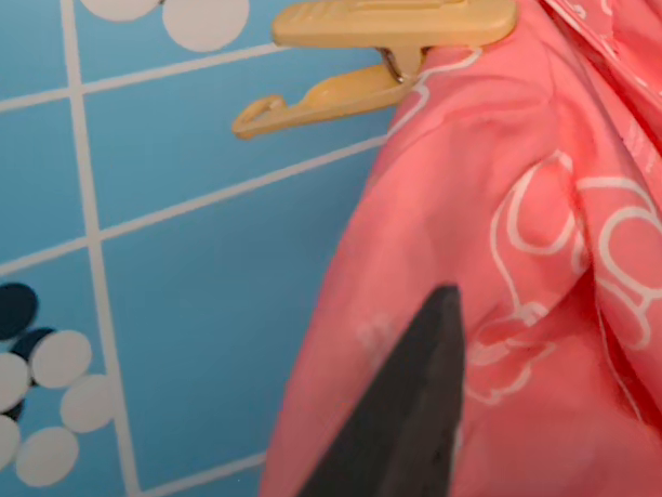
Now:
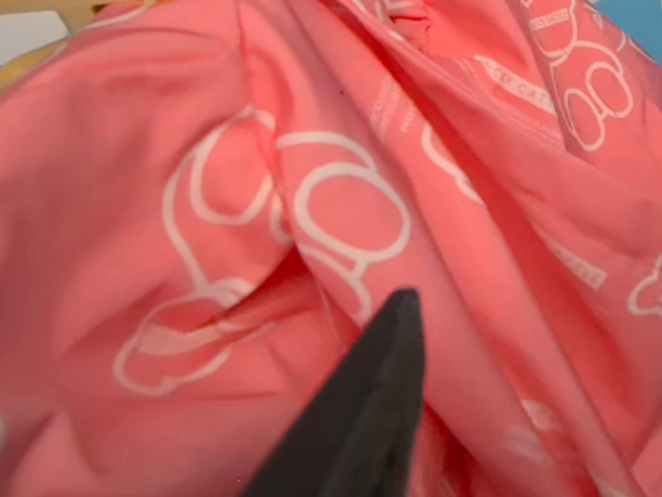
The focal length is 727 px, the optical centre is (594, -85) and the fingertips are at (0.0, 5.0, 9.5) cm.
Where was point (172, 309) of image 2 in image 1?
[493, 326]
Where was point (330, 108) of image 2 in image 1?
[620, 154]
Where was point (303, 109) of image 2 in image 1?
[605, 156]
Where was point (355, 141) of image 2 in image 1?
[639, 186]
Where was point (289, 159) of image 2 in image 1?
[591, 200]
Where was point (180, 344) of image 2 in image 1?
[484, 356]
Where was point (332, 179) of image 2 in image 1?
[627, 221]
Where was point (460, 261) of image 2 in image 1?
out of view
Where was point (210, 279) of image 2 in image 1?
[521, 302]
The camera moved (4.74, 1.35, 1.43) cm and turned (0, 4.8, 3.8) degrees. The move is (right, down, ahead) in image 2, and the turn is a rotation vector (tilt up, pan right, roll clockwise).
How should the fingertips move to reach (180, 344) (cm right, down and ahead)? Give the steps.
Same point in image 1: (484, 356)
Lens distortion: small
Corrected for the turn = (484, 356) rotated by (0, -4.8, -3.8) degrees = (451, 371)
Shift in x = 451 - 180 = 271 px
Pixels from centre = 451 - 594 = -143 px
Depth = (focal length * move right - pixels from centre * move ahead) / shift = (727 * 4.74 - (-143) * 1.43) / 271 = (3445.98 - (-204.49)) / 271 = 3650.47 / 271 = 13.5 cm
Right of the camera ~ -7.7 cm
Down from the camera ~ 7.5 cm
Offset = (right, down, depth) - fingertips = (-7.7, 7.5, 13.5) - (0.0, 5.0, 9.5) = (-7.7, 2.5, 4.0) cm
If I closed now, would that point be between the fingertips? no
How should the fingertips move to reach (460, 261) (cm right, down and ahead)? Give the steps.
Same point in image 1: out of view, so can't triangulate
Depth by eye ~ 17.9 cm
Right of the camera ~ -3.3 cm
Down from the camera ~ 8.0 cm
Offset = (right, down, depth) - fingertips = (-3.3, 8.0, 17.9) - (0.0, 5.0, 9.5) = (-3.3, 3.0, 8.4) cm
If I closed now, would that point be between the fingertips? no
